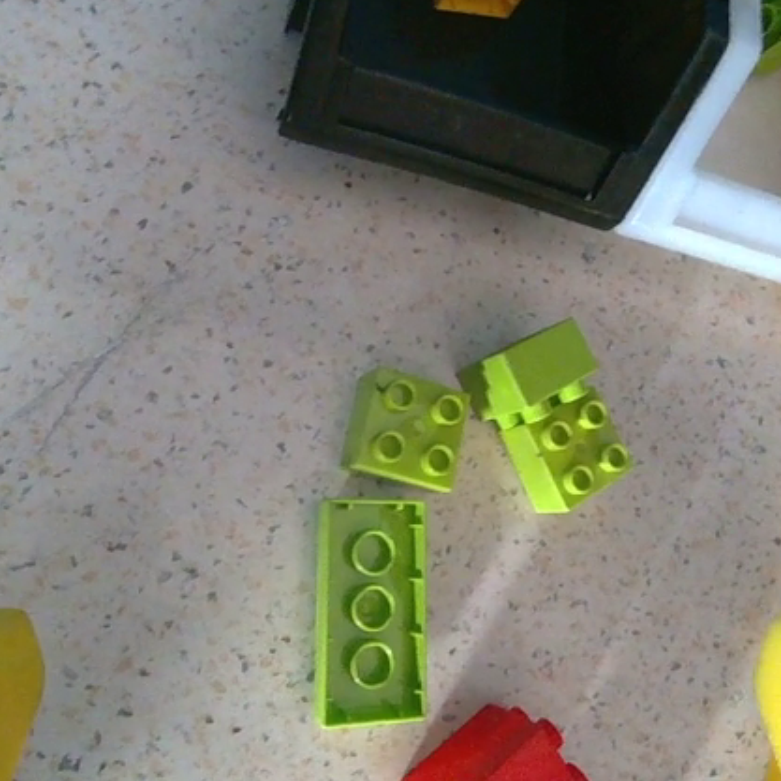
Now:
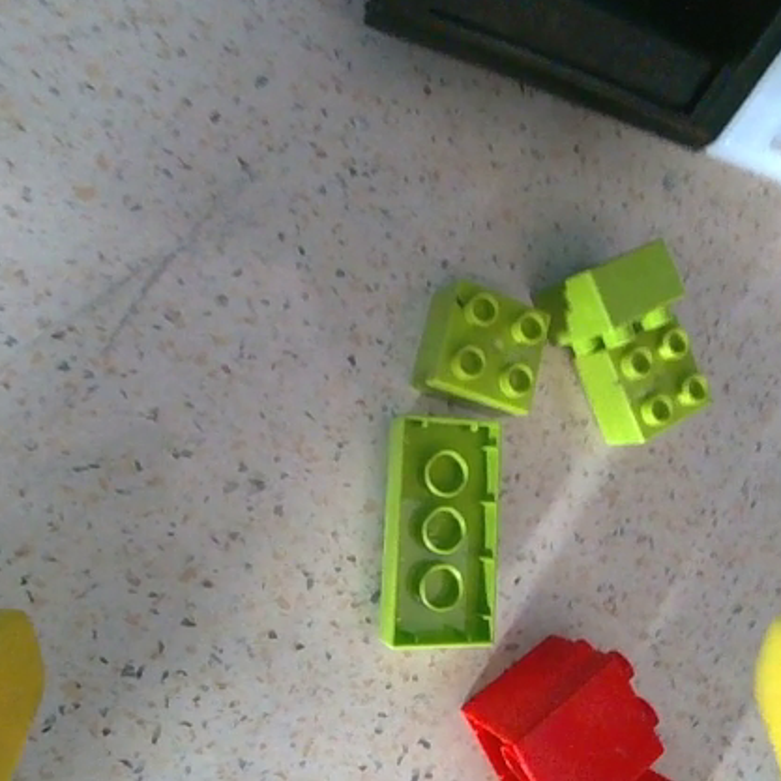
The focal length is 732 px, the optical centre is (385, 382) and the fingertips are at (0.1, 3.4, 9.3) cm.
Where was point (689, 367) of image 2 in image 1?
[609, 436]
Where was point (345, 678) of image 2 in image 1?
[283, 759]
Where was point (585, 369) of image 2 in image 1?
[510, 442]
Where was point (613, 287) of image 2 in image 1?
[525, 367]
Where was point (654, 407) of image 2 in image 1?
[575, 477]
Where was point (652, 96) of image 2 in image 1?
[556, 183]
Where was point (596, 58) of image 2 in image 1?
[499, 153]
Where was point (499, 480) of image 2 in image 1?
[428, 555]
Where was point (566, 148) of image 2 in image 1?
[486, 230]
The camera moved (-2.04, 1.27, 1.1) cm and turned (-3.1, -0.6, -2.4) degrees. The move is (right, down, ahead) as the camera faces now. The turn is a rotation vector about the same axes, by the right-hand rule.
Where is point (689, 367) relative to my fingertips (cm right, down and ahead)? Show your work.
Same point in image 1: (609, 436)
Lens distortion: small
Corrected for the turn = (609, 436) rotated by (3.1, 0.6, 2.4) degrees = (615, 406)
Parallax in x = 615 - 689 = -74 px
Pixels from centre = 615 - 385 = 230 px
Depth = (focal length × move right - pixels from centre × move ahead) / parallax = (732 × (-2.04) - 230 × 1.1) / (-74) = (-1493.28 - 253) / (-74) = -1746.28 / (-74) = 23.6 cm
Right of the camera = (x - centre x) × depth / focal length = (689 - 385) × 23.6 / 732 = 9.8 cm
Down from the camera = (y - centre y) × depth / focal length = (367 - 382) × 23.6 / 732 = -0.5 cm
Offset = (right, down, depth) - fingertips = (9.8, -0.5, 23.6) - (0.1, 3.4, 9.3) = (9.7, -3.9, 14.3) cm
Between the fingers? no
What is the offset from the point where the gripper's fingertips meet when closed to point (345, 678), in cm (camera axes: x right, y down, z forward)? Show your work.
Same point in image 1: (283, 759)
Lens distortion: small
Corrected for the turn = (283, 759) rotated by (3.1, 0.6, 2.4) degrees = (279, 705)
Parallax in x = 279 - 345 = -66 px
Pixels from centre = 279 - 385 = -106 px
Depth = (focal length × move right - pixels from centre × move ahead) / parallax = (732 × (-2.04) - (-106) × 1.1) / (-66) = (-1493.28 - (-116.6)) / (-66) = -1376.68 / (-66) = 20.9 cm
Right of the camera = (x - centre x) × depth / focal length = (345 - 385) × 20.9 / 732 = -1.1 cm
Down from the camera = (y - centre y) × depth / focal length = (678 - 382) × 20.9 / 732 = 8.5 cm
Offset = (right, down, depth) - fingertips = (-1.1, 8.5, 20.9) - (0.1, 3.4, 9.3) = (-1.2, 5.1, 11.6) cm
Between the fingers? no
